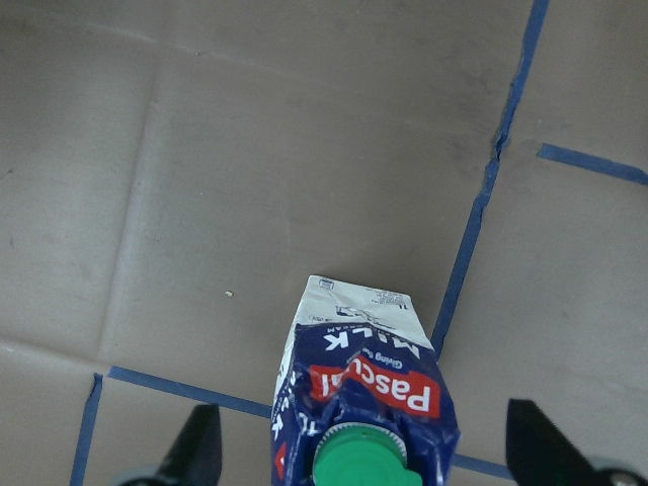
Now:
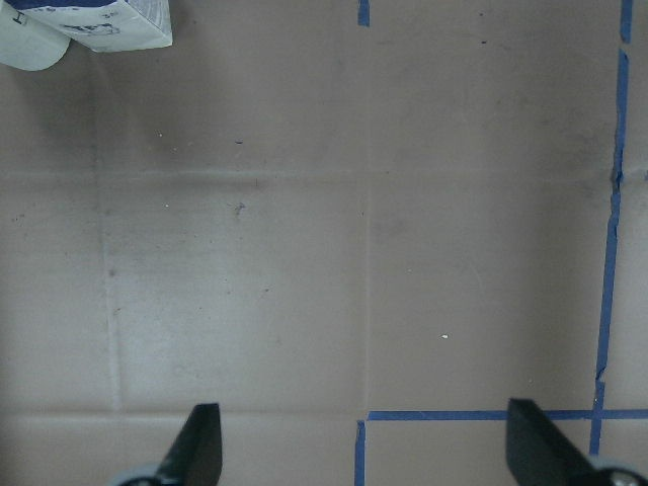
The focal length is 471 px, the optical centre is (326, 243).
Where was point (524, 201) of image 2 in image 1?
[371, 142]
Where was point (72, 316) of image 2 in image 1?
out of view
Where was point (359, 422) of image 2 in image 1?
[97, 376]
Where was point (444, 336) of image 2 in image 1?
[229, 293]
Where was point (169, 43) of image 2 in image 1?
out of view
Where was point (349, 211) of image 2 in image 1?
[138, 93]
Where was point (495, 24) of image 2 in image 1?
out of view
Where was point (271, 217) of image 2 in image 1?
[34, 74]
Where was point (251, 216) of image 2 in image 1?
[8, 66]
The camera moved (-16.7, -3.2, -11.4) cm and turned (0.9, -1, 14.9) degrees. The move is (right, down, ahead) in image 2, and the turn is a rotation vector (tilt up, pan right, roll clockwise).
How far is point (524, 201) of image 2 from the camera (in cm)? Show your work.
Match in image 1: (371, 142)
Lens distortion: small
Without the rotation = (371, 142) rotated by (-0.9, 1, -14.9) degrees = (353, 140)
Disparity in x = 353 − 524 = -171 px
Pixels from centre = 353 − 326 = 27 px
Depth = (focal length × move right − pixels from centre × move ahead) ÷ disparity = (471 × (-16.7) − 27 × (-11.4)) ÷ (-171) = (-7865.7 − (-307.8)) ÷ (-171) = -7557.9 ÷ (-171) = 44.2 cm
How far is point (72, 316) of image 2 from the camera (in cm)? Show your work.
Match in image 1: out of view, so can't triangulate
Estimated depth ≈ 45.6 cm
